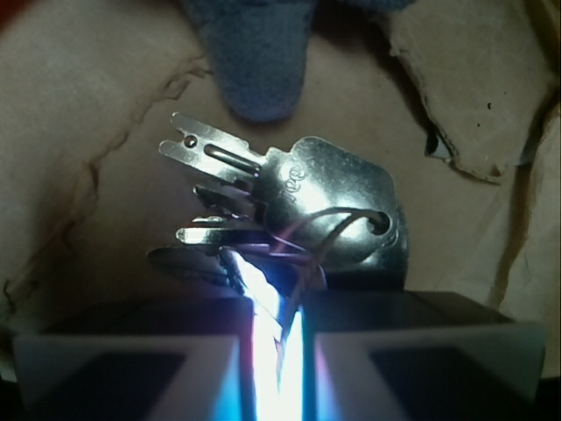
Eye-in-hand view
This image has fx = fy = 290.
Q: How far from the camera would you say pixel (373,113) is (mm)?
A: about 72 millimeters
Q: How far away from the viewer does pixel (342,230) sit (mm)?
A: about 67 millimeters
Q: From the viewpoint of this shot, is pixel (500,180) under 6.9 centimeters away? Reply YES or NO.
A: NO
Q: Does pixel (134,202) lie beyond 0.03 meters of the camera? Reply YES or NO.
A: YES
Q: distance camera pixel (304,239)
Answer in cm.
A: about 6.6 centimeters
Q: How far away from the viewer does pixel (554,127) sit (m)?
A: about 0.078 meters
